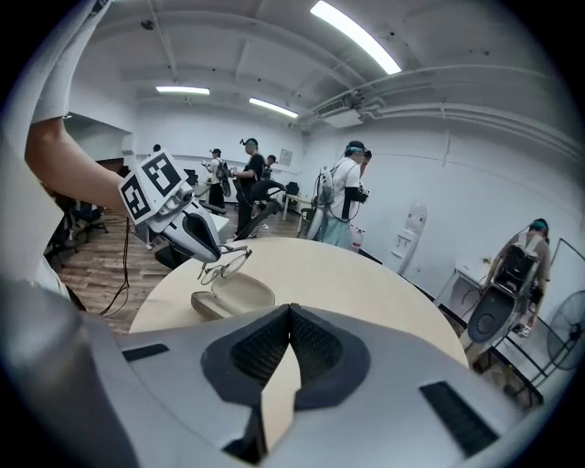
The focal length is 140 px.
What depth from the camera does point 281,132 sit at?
3.64 meters

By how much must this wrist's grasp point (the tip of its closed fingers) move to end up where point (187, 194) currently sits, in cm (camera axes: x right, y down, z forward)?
(-15.4, -11.8, 7.0)

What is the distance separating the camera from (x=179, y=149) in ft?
8.91

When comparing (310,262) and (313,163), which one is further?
(313,163)

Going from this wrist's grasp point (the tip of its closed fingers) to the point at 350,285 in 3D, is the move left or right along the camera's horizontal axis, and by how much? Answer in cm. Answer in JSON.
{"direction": "right", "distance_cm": 21.9}

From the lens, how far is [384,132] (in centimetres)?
203.7

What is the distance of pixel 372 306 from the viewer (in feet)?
1.25

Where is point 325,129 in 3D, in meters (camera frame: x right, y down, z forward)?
(0.950, -3.136, 3.368)

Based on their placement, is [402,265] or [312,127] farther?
[312,127]

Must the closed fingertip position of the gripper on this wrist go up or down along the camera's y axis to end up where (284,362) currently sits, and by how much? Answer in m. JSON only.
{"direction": "down", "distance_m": 0.182}

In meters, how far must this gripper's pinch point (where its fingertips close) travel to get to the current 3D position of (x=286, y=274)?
0.37

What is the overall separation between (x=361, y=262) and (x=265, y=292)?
0.55m

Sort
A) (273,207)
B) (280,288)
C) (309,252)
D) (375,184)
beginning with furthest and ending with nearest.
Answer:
(375,184), (273,207), (309,252), (280,288)

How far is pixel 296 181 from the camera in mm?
4628

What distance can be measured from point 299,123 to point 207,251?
185.39 inches

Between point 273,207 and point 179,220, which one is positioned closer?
point 179,220

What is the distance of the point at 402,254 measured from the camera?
1817mm

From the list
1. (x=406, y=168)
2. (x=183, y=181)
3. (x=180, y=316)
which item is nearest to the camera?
(x=183, y=181)

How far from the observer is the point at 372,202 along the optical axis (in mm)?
2448

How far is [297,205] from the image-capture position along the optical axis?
451.1 cm

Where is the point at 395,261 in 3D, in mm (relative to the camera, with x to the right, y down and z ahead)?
(1649, 402, 1919)

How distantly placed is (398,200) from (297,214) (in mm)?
3126

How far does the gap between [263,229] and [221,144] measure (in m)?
2.80

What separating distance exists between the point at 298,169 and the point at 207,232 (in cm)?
480.5

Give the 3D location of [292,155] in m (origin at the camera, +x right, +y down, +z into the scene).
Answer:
(-0.008, -2.658, 4.138)

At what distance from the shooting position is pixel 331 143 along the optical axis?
3.26 m

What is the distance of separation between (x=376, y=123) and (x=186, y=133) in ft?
15.14
